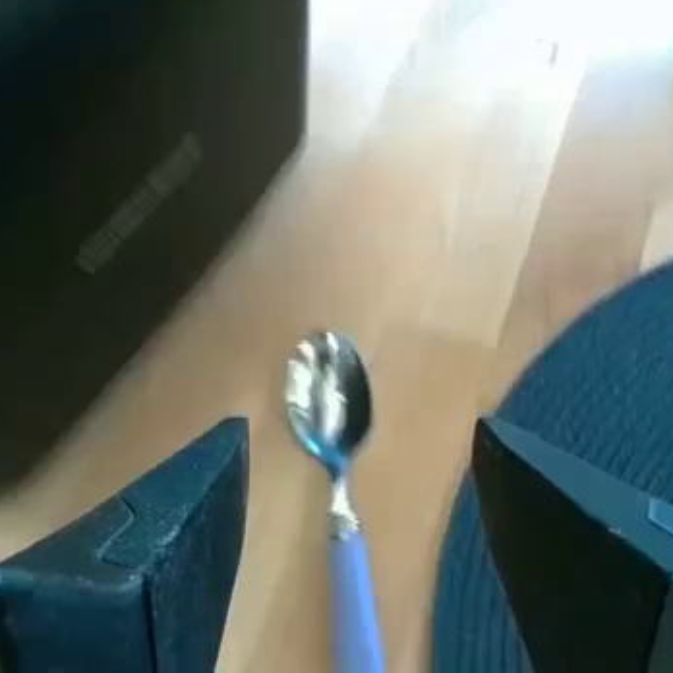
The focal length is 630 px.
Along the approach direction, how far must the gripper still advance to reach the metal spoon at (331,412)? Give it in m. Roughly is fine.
0.13 m

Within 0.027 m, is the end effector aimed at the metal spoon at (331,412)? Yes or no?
no

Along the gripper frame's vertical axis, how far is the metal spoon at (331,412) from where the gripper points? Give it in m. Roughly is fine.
down: 0.06 m

